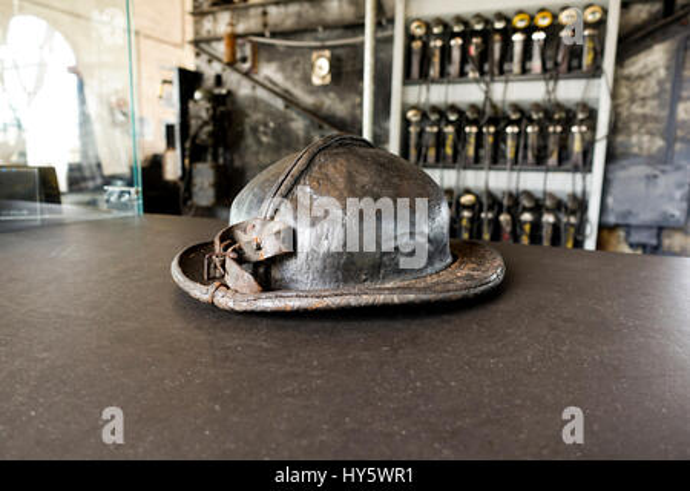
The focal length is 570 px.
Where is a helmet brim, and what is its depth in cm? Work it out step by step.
Location: (425, 289)
Edges: (183, 289), (502, 280)
Apparent size = sqrt((502 - 183)^2 + (289 - 280)^2) = 319 px
True size ≈ 29.5 cm
Distance = focal length * true size / apparent size = 570 * 29.5 / 319 = 52.7 cm
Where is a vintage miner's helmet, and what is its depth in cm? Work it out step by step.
Location: (338, 237)
Edges: (175, 258), (491, 249)
Apparent size = sqrt((491 - 175)^2 + (258 - 249)^2) = 316 px
True size ≈ 29.0 cm
Distance = focal length * true size / apparent size = 570 * 29.0 / 316 = 52.3 cm
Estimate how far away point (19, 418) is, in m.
0.350
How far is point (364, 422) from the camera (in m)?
0.349
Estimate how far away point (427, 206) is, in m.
0.561
